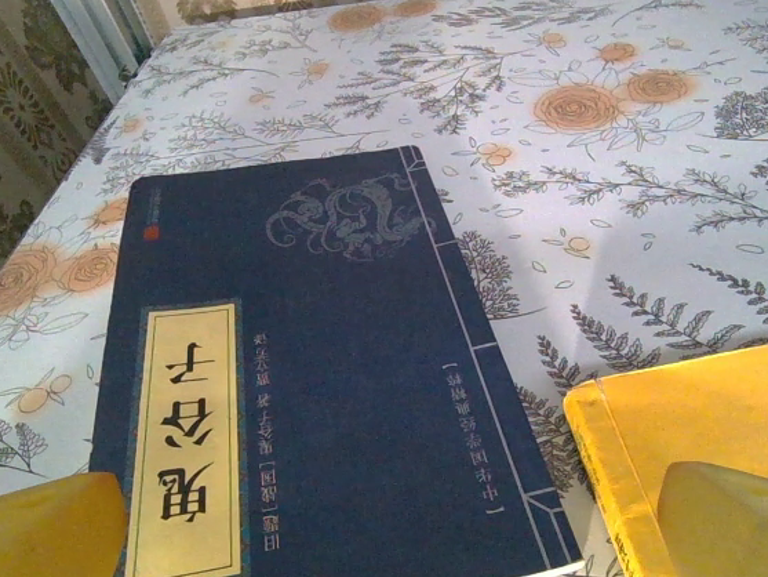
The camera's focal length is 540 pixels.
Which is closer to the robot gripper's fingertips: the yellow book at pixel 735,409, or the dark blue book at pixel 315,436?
The dark blue book.
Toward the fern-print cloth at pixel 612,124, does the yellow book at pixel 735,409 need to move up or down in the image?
Up.
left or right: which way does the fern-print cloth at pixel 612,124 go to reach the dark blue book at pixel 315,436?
Left.
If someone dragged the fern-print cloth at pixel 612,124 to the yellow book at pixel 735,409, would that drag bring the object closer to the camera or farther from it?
Closer.
